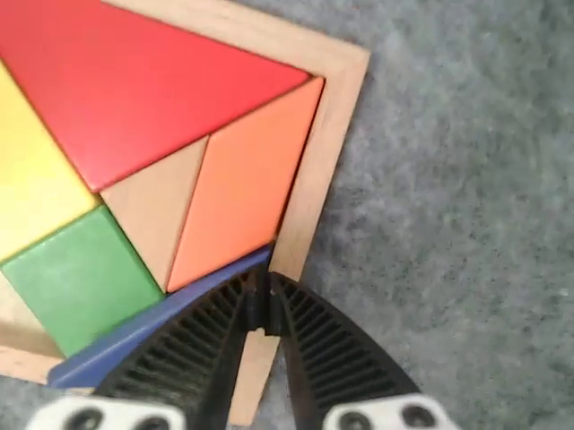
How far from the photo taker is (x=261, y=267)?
0.121m

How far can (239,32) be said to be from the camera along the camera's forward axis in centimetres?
10.7

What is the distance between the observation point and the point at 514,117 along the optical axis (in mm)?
123

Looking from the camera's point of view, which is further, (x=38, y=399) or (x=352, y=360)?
(x=38, y=399)

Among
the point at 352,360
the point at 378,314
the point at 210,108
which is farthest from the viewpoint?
the point at 378,314

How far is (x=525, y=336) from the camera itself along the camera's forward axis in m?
0.138

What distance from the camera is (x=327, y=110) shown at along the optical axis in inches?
4.42

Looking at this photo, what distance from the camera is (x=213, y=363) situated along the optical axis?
0.088 m

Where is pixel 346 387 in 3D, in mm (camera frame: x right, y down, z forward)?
(13, 35, 82)

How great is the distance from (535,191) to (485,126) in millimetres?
27

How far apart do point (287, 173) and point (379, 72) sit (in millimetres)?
40

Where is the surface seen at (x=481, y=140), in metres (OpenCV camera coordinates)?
(0.060, -0.021, 0.124)

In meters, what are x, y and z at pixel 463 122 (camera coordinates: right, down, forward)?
(0.054, -0.027, 0.123)

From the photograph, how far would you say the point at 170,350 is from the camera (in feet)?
0.293

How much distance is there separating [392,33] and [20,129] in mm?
106

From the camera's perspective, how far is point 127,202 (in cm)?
11.8

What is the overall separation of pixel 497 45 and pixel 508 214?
0.168 feet

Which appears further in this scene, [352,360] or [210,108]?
[210,108]

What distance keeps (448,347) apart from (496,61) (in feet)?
0.302

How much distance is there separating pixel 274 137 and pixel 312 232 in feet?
0.099

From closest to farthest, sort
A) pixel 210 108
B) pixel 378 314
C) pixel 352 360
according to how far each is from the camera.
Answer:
pixel 352 360, pixel 210 108, pixel 378 314

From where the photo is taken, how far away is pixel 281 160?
0.116 metres

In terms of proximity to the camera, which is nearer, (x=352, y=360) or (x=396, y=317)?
(x=352, y=360)
